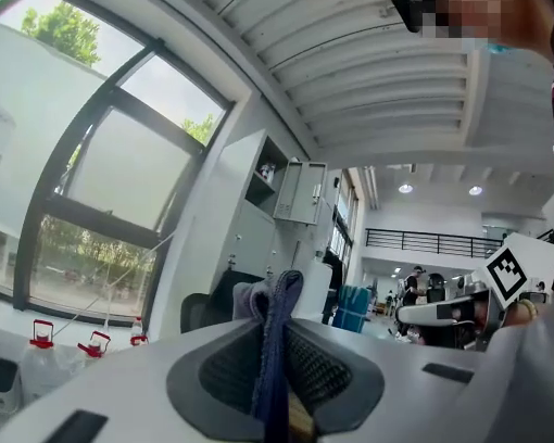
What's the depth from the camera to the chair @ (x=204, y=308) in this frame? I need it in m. ~0.58 m.
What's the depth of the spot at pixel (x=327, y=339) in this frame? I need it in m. ~0.07 m.
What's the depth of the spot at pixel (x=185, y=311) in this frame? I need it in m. ~0.53 m.
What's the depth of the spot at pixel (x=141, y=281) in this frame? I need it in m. ~0.99 m.
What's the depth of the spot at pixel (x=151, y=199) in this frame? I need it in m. ~1.12 m.
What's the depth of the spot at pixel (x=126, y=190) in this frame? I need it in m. ~0.96 m.
